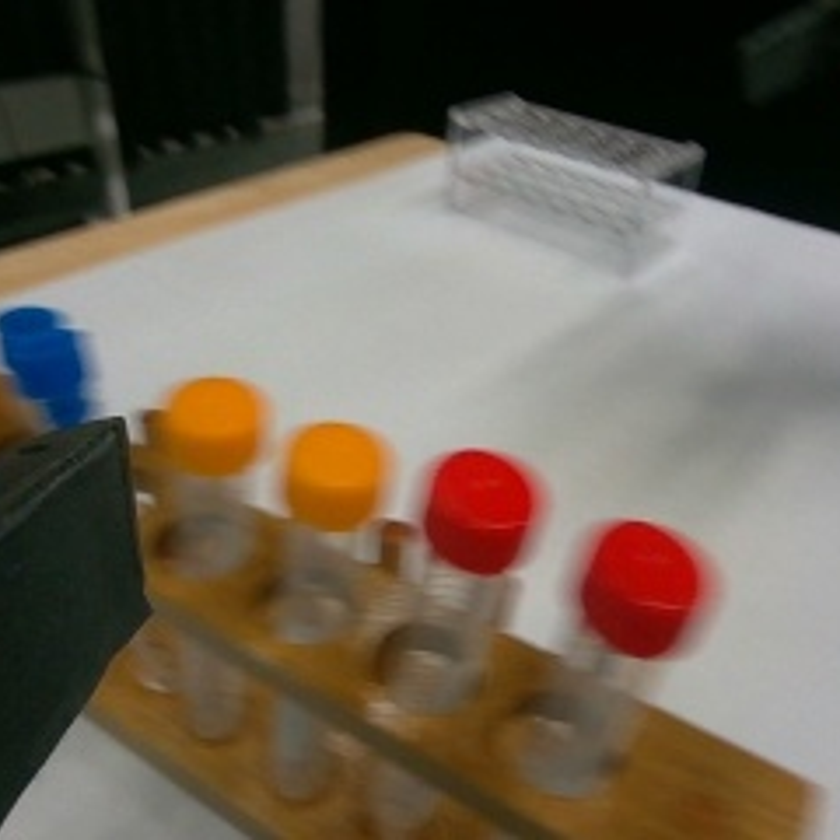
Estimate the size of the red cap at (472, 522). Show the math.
Physical size: about 2.1 cm
Edge pixels: (455, 566), (499, 455)
Apparent size = sqrt((499 - 455)^2 + (566 - 455)^2) = 119 px
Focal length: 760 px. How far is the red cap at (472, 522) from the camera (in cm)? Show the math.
Distance from the camera = focal length * physical size / apparent size = 760 * 2.1 / 119 = 13.4 cm
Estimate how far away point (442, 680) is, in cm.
14.1
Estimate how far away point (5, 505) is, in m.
0.065
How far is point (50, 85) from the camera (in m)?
1.641
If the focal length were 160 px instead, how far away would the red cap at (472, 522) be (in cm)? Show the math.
Distance from the camera = focal length * physical size / apparent size = 160 * 2.1 / 119 = 2.8 cm
